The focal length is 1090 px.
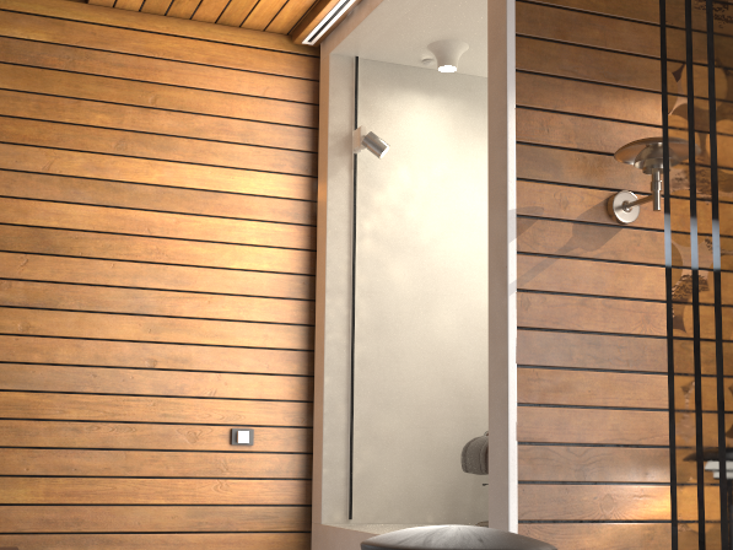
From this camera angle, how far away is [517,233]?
389cm

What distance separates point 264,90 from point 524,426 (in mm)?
2766

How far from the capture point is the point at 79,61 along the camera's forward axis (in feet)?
17.9

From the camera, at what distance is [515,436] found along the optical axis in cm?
376

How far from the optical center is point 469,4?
519cm

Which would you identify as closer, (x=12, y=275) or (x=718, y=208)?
(x=718, y=208)

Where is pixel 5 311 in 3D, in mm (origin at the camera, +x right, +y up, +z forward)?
(-1728, -173, 5136)

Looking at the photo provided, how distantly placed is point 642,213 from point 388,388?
1.96 meters

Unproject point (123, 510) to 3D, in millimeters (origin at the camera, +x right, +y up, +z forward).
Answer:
(-1183, -1144, 5203)

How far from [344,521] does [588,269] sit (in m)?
2.13

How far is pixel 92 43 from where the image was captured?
18.1 ft

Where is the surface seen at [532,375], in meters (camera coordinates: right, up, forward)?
(0.58, -0.35, 3.83)

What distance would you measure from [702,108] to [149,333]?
4316 mm

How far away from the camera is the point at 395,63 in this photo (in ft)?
19.5

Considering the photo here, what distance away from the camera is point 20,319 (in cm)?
516

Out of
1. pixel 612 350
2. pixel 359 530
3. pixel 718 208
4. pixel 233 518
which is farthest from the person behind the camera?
pixel 233 518

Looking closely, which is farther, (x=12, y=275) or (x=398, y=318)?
(x=398, y=318)

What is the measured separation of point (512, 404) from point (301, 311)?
83.8 inches

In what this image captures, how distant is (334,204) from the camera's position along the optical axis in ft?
18.6

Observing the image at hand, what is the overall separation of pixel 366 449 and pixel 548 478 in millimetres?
1870

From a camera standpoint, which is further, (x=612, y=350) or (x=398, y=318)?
(x=398, y=318)

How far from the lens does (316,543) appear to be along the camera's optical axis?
5.43 m

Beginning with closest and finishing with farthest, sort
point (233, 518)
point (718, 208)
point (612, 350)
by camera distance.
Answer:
point (718, 208) → point (612, 350) → point (233, 518)
